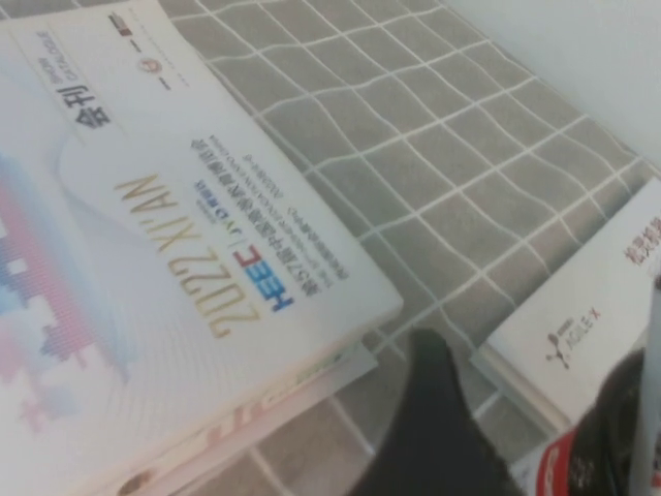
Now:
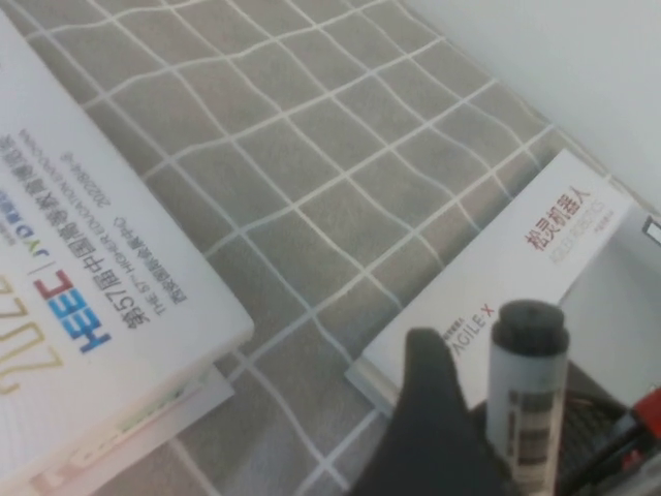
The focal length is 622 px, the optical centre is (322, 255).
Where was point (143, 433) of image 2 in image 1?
[310, 387]
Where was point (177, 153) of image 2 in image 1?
[319, 163]
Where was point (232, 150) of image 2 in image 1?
[362, 164]
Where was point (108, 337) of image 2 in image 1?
[292, 300]
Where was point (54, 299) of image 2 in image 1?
[249, 267]
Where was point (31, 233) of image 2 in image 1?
[226, 215]
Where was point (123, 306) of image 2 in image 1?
[301, 277]
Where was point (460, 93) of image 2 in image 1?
[554, 125]
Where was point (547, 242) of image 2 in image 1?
[644, 258]
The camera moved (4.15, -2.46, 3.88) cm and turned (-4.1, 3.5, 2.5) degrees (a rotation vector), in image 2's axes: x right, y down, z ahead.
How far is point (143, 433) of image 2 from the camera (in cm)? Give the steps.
In image 1: (310, 387)
Lens distortion: small
With the camera's turn undone = (310, 387) rotated by (4.1, -3.5, -2.5) degrees = (277, 343)
Parallax in x = 277 - 143 = 134 px
Pixels from centre = 277 - 322 = -45 px
Depth = (focal length · move right - pixels from centre · move ahead) / parallax = (622 · 4.15 - (-45) · 3.88) / 134 = (2581.3 - (-174.6)) / 134 = 2755.9 / 134 = 20.6 cm
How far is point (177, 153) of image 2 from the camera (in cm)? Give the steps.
In image 1: (319, 163)
Lens distortion: small
With the camera's turn undone = (319, 163) rotated by (4.1, -3.5, -2.5) degrees = (276, 118)
Parallax in x = 276 - 177 = 99 px
Pixels from centre = 276 - 322 = -46 px
Depth = (focal length · move right - pixels from centre · move ahead) / parallax = (622 · 4.15 - (-46) · 3.88) / 99 = (2581.3 - (-178.48)) / 99 = 2759.78 / 99 = 27.9 cm
